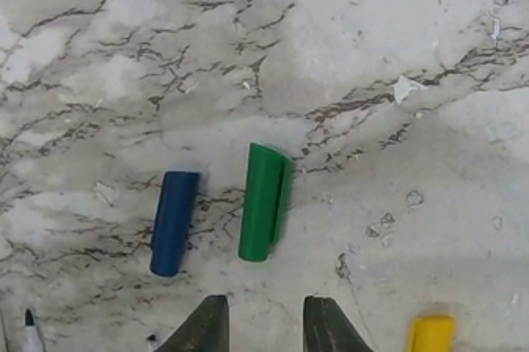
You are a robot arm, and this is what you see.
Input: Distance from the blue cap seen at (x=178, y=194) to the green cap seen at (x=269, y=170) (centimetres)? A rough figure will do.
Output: 4 cm
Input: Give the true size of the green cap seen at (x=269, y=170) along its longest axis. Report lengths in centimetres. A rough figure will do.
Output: 4 cm
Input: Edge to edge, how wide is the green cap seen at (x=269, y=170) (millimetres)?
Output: 15 mm
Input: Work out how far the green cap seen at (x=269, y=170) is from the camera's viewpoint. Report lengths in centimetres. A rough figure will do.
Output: 22 cm
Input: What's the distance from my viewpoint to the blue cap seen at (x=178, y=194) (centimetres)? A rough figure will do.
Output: 23 cm
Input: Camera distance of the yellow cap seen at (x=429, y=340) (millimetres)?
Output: 211 mm
